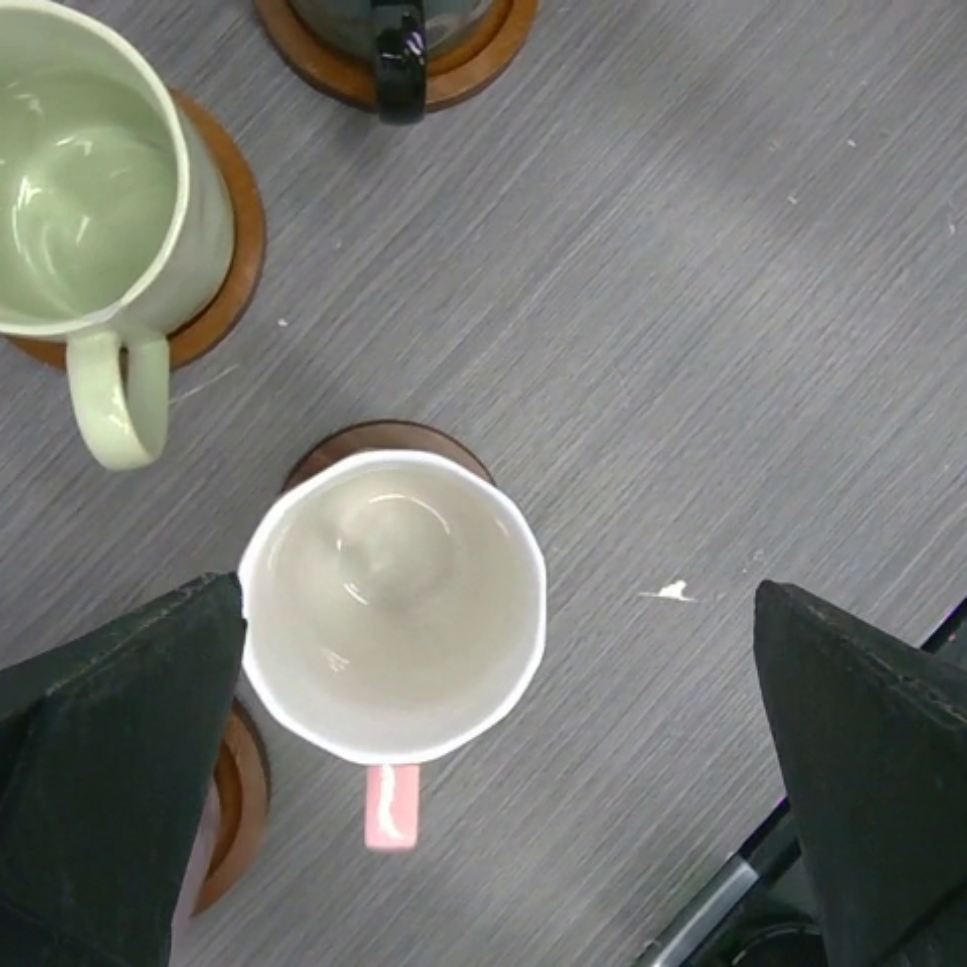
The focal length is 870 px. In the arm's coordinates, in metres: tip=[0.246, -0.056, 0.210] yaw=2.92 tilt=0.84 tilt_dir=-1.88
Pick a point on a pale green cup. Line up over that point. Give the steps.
Pale green cup: pixel (37, 192)
Spot straight below the gripper: (455, 519)
Gap right in the image ≈ -0.146 m
Gap up in the image ≈ 0.117 m
Image right, in the arm's axes = (cos(yaw), sin(yaw)) = (cos(2.92), sin(2.92)) = (-0.976, 0.220)
Image up, in the arm's axes = (-sin(yaw), cos(yaw)) = (-0.220, -0.976)
Move = gap right × image right + gap up × image up = -0.146 × (-0.976, 0.220) + 0.117 × (-0.220, -0.976) = (0.117, -0.146) m
Target = tip + move = (0.246, -0.056) + (0.117, -0.146) = (0.363, -0.202) m
Length of the move = √(0.117² + (-0.146)²) = 0.187 m
Lined up before moving (within 0.02 m)? 0.187 ≥ 0.02, so no
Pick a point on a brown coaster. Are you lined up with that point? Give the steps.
Brown coaster: pixel (204, 331)
Spot straight below the gripper: (455, 519)
Gap right in the image ≈ -0.092 m
Gap up in the image ≈ 0.070 m
Image right, in the arm's axes = (cos(yaw), sin(yaw)) = (cos(2.92), sin(2.92)) = (-0.976, 0.220)
Image up, in the arm's axes = (-sin(yaw), cos(yaw)) = (-0.220, -0.976)
Move = gap right × image right + gap up × image up = -0.092 × (-0.976, 0.220) + 0.070 × (-0.220, -0.976) = (0.074, -0.089) m
Target = tip + move = (0.246, -0.056) + (0.074, -0.089) = (0.320, -0.145) m
Length of the move = √(0.074² + (-0.089)²) = 0.116 m
Lined up (within 0.02 m)? 0.116 ≥ 0.02, so no
